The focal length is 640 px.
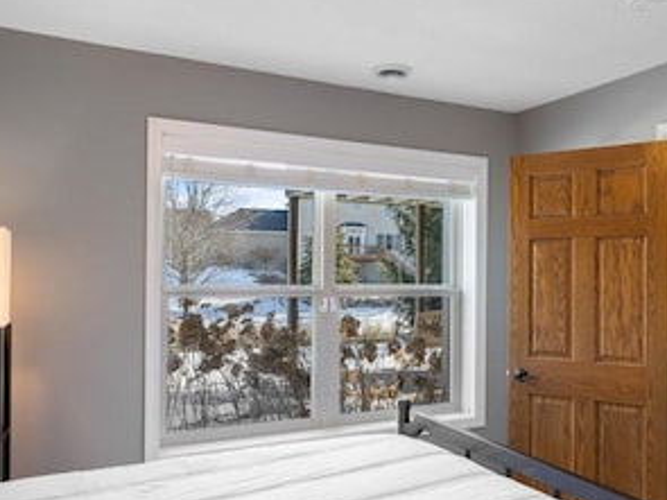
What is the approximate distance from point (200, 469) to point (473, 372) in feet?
7.18

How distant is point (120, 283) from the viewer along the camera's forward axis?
2.98 meters

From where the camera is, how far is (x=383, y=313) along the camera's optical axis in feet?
12.4

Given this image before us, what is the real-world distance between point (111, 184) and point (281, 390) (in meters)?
1.37

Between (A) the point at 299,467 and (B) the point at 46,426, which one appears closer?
(A) the point at 299,467

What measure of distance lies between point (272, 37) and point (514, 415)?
89.5 inches

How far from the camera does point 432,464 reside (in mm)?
2061

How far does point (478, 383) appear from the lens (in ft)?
12.5

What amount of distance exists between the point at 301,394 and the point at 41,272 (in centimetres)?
146

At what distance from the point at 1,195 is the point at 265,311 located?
4.43 feet

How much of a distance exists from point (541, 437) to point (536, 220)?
116cm

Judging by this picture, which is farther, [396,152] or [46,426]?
[396,152]

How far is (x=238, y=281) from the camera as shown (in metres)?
3.42

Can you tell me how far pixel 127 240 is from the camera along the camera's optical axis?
3.00m

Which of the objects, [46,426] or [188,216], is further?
[188,216]

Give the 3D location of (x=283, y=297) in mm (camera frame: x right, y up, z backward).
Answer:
(-263, -269, -3510)

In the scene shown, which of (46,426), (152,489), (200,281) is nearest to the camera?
(152,489)

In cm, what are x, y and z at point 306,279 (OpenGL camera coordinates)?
(-14, -17, -358)

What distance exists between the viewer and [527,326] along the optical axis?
3.35 m

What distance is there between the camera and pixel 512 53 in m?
2.94

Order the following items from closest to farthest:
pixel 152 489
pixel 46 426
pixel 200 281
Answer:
pixel 152 489 < pixel 46 426 < pixel 200 281

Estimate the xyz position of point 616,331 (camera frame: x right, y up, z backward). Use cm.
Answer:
(139, -40, -300)

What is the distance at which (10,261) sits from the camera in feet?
8.73
